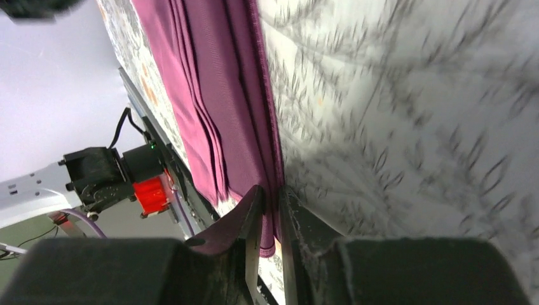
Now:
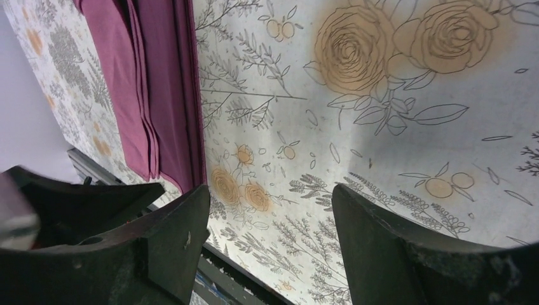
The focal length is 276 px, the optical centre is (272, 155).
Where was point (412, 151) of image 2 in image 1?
out of view
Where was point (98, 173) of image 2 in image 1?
[144, 110]
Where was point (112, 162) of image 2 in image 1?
[159, 114]
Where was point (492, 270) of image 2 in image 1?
on the gripper
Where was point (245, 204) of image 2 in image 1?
hidden
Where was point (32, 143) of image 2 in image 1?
[83, 55]
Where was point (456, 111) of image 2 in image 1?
out of view
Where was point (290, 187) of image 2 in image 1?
out of view
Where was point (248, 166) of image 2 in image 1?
hidden
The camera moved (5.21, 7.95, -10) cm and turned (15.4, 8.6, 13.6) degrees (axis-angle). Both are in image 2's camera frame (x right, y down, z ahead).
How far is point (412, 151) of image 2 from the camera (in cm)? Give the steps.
Same point in image 1: out of view, so can't triangulate
Estimated depth ≈ 13.1 cm
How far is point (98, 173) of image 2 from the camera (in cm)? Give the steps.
Same point in image 1: (144, 110)
Lens distortion: small
Without the rotation = (144, 110) rotated by (-15.4, -8.6, -13.6) degrees = (90, 223)
Disparity in y = 223 − 173 = 50 px
Pixels from centre = 223 − 155 = 68 px
Depth = (focal length × move down − pixels from centre × move ahead) / disparity = (276 × 7.95 − 68 × (-10)) / 50 = (2194.2 − (-680)) / 50 = 2874.2 / 50 = 57.5 cm
